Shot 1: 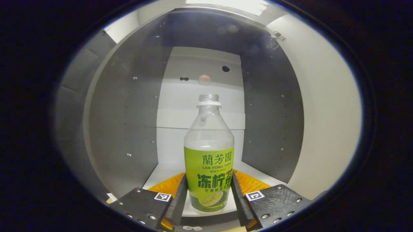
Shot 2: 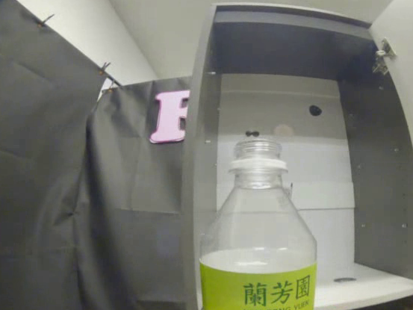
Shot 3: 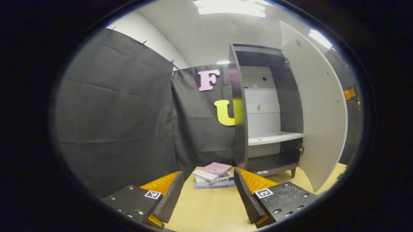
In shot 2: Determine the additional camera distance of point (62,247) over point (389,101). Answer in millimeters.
By about 437 millimeters.
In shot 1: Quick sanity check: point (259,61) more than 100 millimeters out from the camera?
Yes
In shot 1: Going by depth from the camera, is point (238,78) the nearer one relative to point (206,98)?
No
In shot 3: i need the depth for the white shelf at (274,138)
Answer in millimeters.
It's roughly 456 millimeters from the lens.
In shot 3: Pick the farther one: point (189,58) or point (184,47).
It's point (189,58).
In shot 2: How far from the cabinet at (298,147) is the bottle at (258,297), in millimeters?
Somewhere around 599 millimeters.
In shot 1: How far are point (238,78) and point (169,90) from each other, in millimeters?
It comes to 331 millimeters.
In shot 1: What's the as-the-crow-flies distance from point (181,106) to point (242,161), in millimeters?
Straight line: 386 millimeters.
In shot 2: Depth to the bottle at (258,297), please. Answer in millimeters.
Estimated at 77 millimeters.
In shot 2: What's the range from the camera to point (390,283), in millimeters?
It's about 257 millimeters away.
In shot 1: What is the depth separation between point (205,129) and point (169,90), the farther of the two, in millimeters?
Estimated 284 millimeters.
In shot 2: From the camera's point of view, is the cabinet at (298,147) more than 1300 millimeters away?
No
